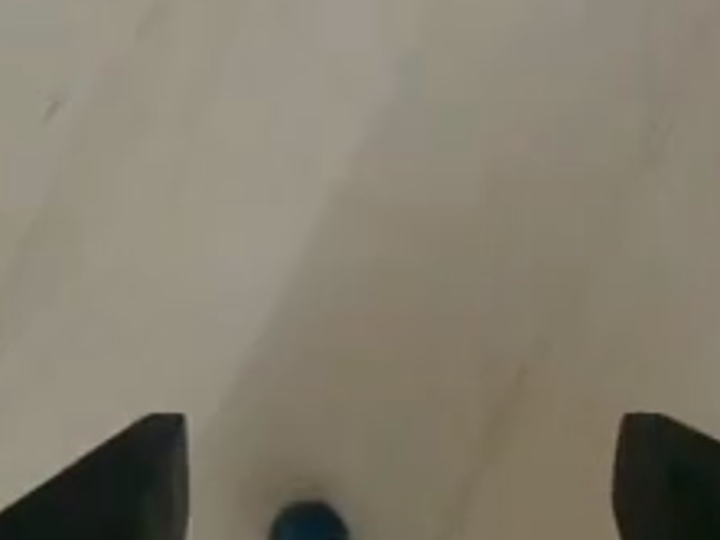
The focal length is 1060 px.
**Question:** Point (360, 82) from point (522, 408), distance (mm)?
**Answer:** 67mm

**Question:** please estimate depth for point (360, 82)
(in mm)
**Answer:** 198mm

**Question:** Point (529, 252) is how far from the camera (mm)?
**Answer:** 198mm

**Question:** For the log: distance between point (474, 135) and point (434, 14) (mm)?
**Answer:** 24mm

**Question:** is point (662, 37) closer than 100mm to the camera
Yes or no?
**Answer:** no

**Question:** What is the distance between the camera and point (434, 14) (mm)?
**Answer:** 199mm

